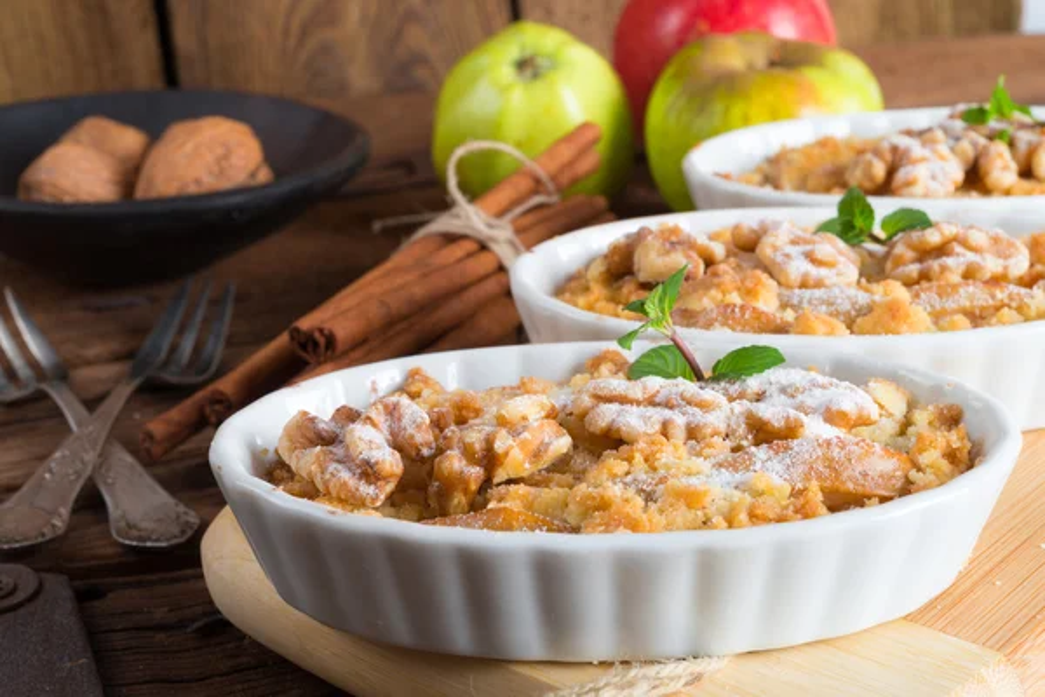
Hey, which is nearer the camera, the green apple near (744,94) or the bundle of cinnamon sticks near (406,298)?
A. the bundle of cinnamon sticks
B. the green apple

A. the bundle of cinnamon sticks

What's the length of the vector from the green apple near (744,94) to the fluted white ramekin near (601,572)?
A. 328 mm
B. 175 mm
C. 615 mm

A. 328 mm

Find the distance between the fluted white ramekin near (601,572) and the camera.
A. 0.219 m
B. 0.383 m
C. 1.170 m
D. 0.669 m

B. 0.383 m

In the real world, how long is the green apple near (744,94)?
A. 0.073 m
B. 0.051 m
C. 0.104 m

A. 0.073 m

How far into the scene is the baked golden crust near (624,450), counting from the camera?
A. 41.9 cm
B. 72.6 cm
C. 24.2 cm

A. 41.9 cm

